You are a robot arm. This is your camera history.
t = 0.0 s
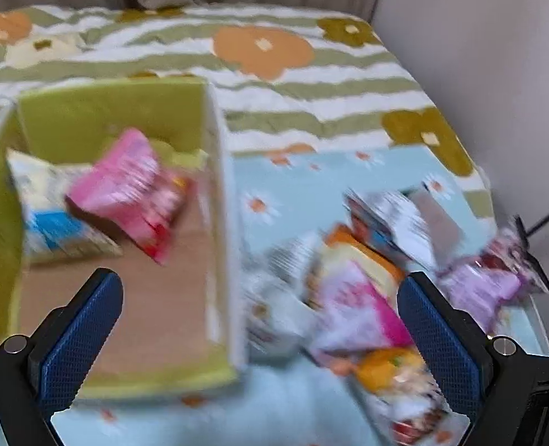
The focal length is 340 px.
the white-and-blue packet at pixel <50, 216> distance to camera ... 0.282 meters
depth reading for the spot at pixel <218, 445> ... 0.273 meters
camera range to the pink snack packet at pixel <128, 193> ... 0.316 meters
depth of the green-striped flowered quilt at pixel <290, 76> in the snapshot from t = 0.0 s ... 0.884 meters
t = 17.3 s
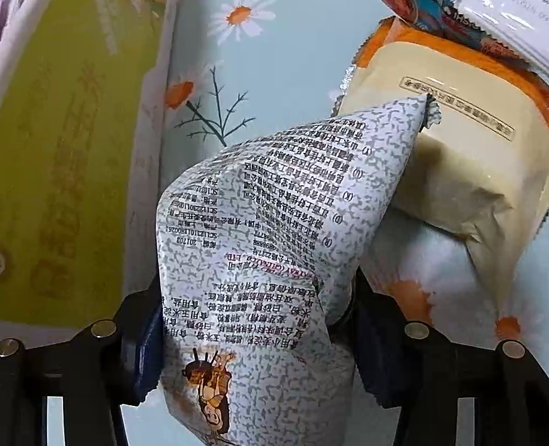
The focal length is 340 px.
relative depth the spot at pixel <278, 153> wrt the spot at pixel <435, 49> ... -0.021 meters
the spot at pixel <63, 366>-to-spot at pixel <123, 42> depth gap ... 0.077 meters
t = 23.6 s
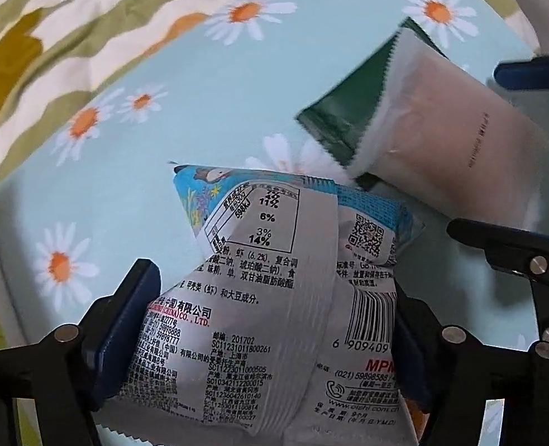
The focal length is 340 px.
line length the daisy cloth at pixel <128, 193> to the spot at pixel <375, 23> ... 0.176 meters
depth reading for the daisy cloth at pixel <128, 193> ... 0.177 meters
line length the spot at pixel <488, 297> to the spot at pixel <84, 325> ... 0.175 meters
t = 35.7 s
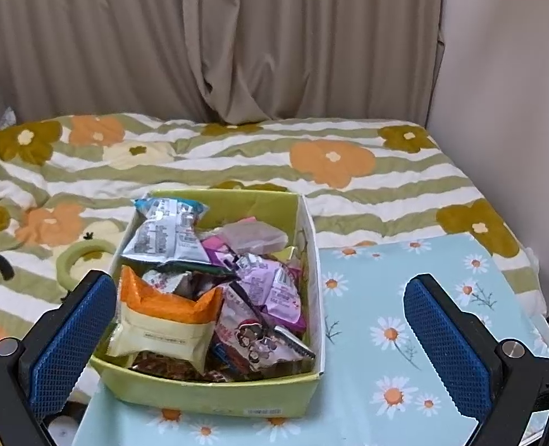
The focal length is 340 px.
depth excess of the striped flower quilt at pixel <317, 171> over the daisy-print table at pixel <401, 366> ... 0.685 meters
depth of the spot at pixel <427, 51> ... 1.336 meters
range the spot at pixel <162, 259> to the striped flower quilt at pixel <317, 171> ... 0.798 meters
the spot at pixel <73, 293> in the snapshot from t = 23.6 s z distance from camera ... 0.171 meters
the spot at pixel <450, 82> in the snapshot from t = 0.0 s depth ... 0.980 meters
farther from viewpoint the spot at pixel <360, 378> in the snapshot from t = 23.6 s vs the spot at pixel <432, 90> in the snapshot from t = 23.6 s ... the spot at pixel <432, 90> in the snapshot from t = 23.6 s
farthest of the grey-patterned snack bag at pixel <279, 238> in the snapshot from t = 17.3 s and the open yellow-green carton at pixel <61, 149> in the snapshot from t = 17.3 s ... the open yellow-green carton
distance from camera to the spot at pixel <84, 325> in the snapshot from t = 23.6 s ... 0.077 meters
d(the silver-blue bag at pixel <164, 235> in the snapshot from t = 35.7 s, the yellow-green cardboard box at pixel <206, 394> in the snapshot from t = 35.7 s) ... 0.201 meters
